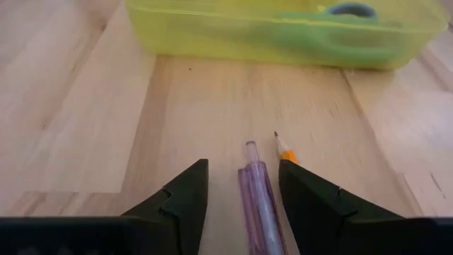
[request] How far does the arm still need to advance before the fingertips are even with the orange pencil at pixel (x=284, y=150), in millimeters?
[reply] 14 mm
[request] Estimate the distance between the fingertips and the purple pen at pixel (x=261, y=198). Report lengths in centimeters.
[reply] 1.5 cm
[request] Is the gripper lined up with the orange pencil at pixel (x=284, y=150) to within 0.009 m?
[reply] No
